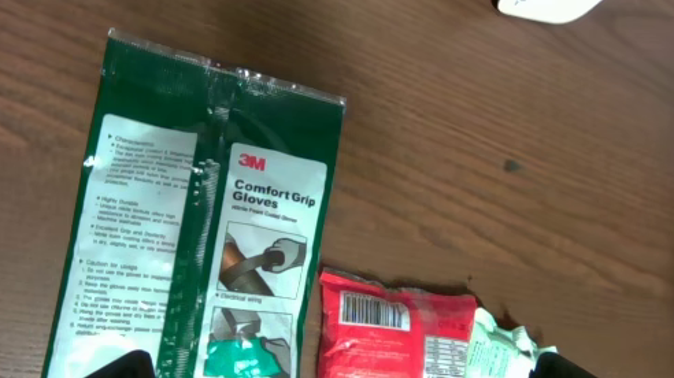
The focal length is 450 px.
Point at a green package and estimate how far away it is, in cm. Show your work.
Pixel: (213, 149)
Edges: (71, 235), (312, 281)
Apparent span = √((312 − 71)² + (281 − 235)²) = 245 px
Actual span ≈ 13.2 cm
Distance from the camera = focal length × actual span / apparent span = 450 × 13.2 / 245 = 24.2 cm
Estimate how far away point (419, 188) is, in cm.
31.9
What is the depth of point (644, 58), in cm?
42.8
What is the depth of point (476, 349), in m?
0.295
